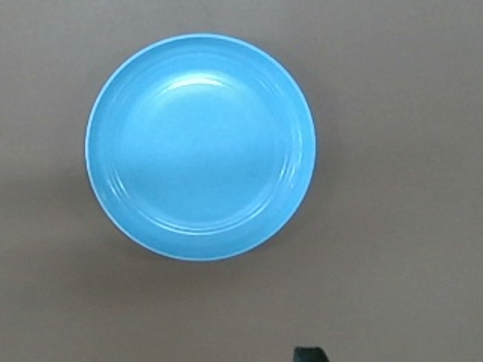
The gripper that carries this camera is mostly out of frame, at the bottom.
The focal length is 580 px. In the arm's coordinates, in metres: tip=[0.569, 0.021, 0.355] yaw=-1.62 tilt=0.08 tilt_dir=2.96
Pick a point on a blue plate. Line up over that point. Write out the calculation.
Blue plate: at (201, 133)
Where the gripper would land: (153, 143)
Offset right in the image ≈ 0.043 m
Offset up in the image ≈ 0.007 m
Image right, in the arm's axes = (cos(yaw), sin(yaw)) = (cos(-1.62), sin(-1.62)) = (-0.049, -0.999)
Image up, in the arm's axes = (-sin(yaw), cos(yaw)) = (0.999, -0.049)
Move = offset right × image right + offset up × image up = 0.043 × (-0.049, -0.999) + 0.007 × (0.999, -0.049) = (0.005, -0.043) m
New position = tip + move = (0.569, 0.021) + (0.005, -0.043) = (0.574, -0.022) m
Distance to move = √(0.005² + (-0.043)²) = 0.043 m
Lined up before moving (within 0.02 m)? 0.043 ≥ 0.02, so no
